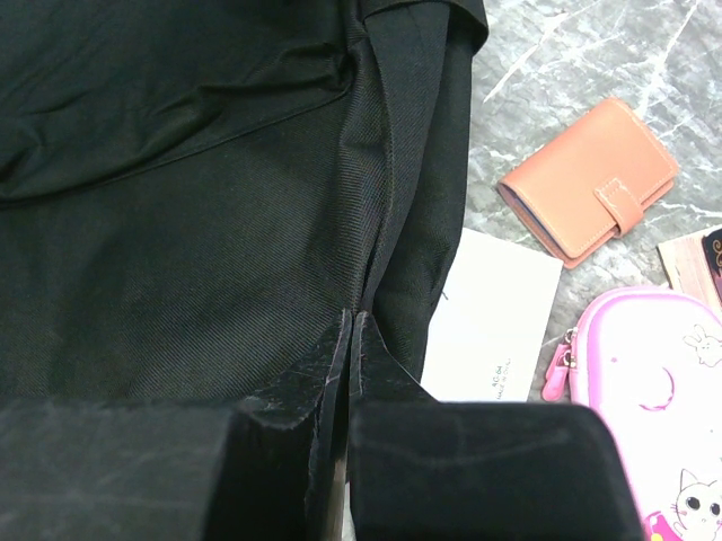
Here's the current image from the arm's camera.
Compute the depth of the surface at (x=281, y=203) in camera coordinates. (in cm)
22.6cm
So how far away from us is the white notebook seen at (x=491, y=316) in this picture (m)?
0.261m
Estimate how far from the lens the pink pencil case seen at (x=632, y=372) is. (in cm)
26.8cm
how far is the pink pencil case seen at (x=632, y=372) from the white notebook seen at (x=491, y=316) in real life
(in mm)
95mm
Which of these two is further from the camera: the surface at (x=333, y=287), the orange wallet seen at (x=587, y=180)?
The orange wallet seen at (x=587, y=180)
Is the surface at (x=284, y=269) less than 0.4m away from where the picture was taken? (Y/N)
Y
